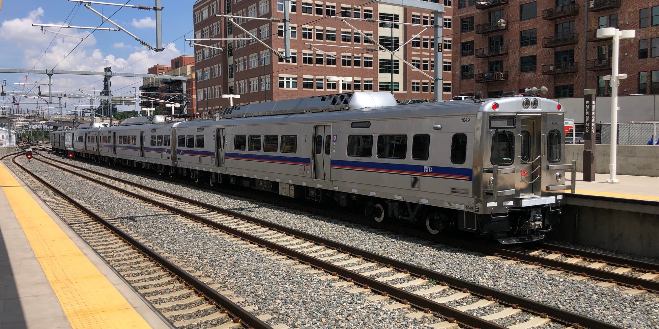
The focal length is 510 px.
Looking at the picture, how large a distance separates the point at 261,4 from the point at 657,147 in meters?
48.5

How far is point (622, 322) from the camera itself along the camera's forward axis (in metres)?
6.60

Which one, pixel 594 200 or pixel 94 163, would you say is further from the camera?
pixel 94 163

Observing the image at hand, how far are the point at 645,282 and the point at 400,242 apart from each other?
190 inches

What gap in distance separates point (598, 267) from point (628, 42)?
36.7 m

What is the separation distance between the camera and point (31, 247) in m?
10.5

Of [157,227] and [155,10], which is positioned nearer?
[157,227]

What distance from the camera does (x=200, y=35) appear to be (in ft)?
246

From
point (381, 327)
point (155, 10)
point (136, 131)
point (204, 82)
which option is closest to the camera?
point (381, 327)

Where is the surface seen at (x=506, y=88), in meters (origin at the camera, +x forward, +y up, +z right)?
(48.34, 7.27, 16.78)

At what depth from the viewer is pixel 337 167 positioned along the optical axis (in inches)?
583

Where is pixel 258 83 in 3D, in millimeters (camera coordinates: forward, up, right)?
(61031, 9771, -8547)

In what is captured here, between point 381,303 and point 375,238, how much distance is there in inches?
180

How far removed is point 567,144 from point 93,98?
4770 centimetres

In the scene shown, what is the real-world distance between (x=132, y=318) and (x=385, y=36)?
60.5m

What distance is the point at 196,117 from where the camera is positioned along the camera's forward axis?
1099 inches

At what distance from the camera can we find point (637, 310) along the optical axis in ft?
23.1

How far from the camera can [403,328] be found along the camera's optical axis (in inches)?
253

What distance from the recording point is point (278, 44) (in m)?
55.1

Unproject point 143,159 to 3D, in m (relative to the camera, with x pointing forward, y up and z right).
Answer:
(32.12, 0.30, -11.71)

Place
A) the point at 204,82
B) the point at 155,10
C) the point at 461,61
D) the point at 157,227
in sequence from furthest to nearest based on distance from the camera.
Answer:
1. the point at 204,82
2. the point at 461,61
3. the point at 155,10
4. the point at 157,227

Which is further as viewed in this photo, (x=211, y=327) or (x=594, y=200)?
(x=594, y=200)

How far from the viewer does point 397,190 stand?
12.5m
